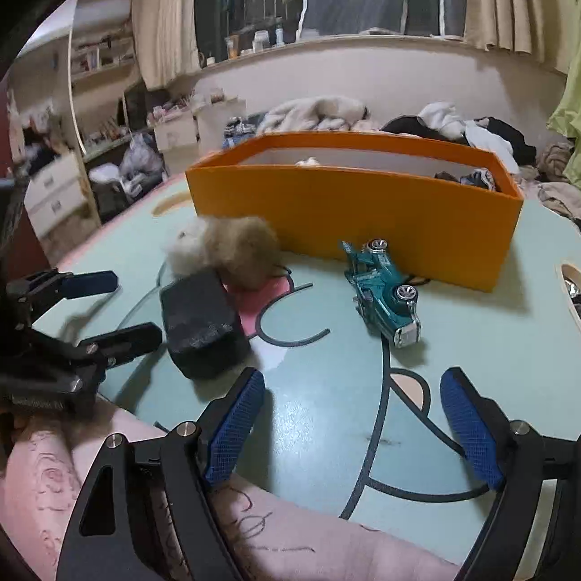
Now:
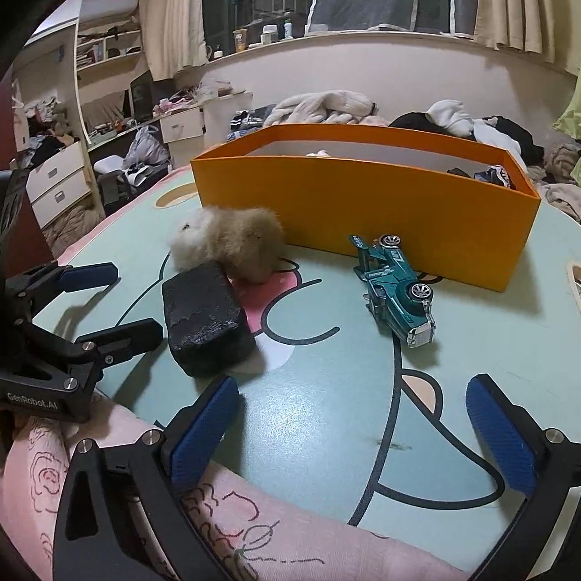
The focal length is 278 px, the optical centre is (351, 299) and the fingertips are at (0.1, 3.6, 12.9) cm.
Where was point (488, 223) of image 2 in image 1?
[472, 227]
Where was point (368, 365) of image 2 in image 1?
[357, 365]
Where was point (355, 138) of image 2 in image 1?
[345, 144]
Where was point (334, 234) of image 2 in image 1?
[326, 240]
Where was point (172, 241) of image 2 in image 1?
[169, 249]
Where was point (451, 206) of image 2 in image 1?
[435, 212]
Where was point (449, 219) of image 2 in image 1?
[434, 224]
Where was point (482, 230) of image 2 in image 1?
[467, 233]
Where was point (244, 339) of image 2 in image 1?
[240, 342]
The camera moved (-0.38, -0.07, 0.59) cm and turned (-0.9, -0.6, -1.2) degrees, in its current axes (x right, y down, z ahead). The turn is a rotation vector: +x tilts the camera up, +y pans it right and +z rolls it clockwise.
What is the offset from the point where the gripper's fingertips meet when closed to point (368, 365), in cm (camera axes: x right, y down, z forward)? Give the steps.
Same point in image 1: (357, 365)
Lens distortion: small
Without the rotation = (357, 365) rotated by (0.9, 0.6, 1.2) degrees = (359, 361)
Parallax in x = 359 − 368 = -9 px, too small to triangulate
Estimated depth ≈ 12.6 cm
Right of the camera = (x − centre x) × depth / focal length = (368 − 351) × 12.6 / 278 = 0.8 cm
Down from the camera = (y − centre y) × depth / focal length = (365 − 299) × 12.6 / 278 = 3.0 cm
From the fingertips = (right, down, depth) − fingertips = (0.8, 3.0, 12.6) − (0.1, 3.6, 12.9) = (0.7, -0.6, -0.3) cm
Would the fingertips close on that exact spot? yes
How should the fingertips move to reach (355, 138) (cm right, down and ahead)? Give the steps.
Same point in image 1: (345, 144)
Lens distortion: too large to triangulate
Estimated depth ≈ 23.3 cm
Right of the camera ≈ 0.4 cm
Down from the camera ≈ -15.4 cm
From the fingertips = (right, down, depth) − fingertips = (0.4, -15.4, 23.3) − (0.1, 3.6, 12.9) = (0.3, -19.0, 10.4) cm
Would the fingertips close on that exact spot? no
